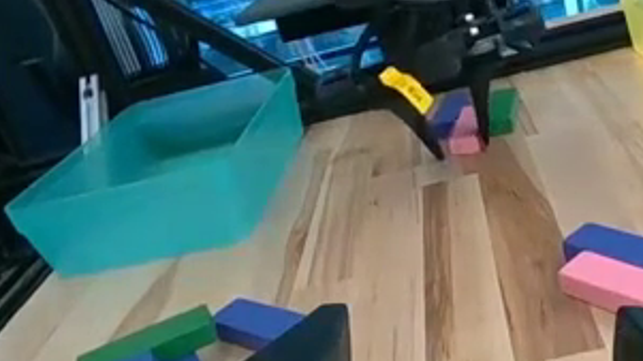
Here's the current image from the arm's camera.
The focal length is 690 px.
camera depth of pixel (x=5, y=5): 2795 mm
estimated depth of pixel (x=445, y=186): 524 mm
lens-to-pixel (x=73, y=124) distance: 2919 mm
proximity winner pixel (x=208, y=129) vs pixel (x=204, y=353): pixel (x=204, y=353)
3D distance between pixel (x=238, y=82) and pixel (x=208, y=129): 64 mm
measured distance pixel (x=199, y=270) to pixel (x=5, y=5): 2597 mm
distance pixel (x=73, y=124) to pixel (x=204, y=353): 2669 mm
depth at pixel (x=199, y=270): 527 mm
